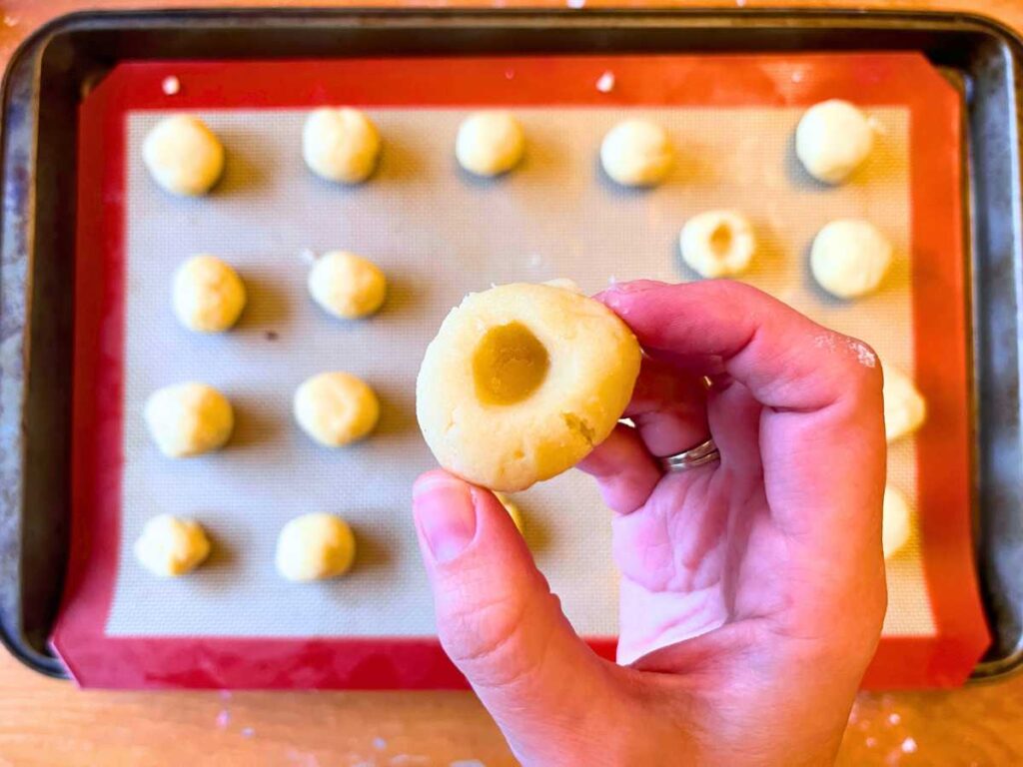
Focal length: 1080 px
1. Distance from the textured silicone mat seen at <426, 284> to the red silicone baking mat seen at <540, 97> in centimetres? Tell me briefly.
Straight line: 9.9 cm.
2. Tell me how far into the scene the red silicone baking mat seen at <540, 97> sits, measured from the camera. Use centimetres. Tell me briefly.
49.0 cm.
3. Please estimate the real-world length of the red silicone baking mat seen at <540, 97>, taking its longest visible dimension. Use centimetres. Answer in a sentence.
I'd say 40.5 cm.
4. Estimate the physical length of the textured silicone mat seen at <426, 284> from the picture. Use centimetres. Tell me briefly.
Around 43.5 cm, longest side.
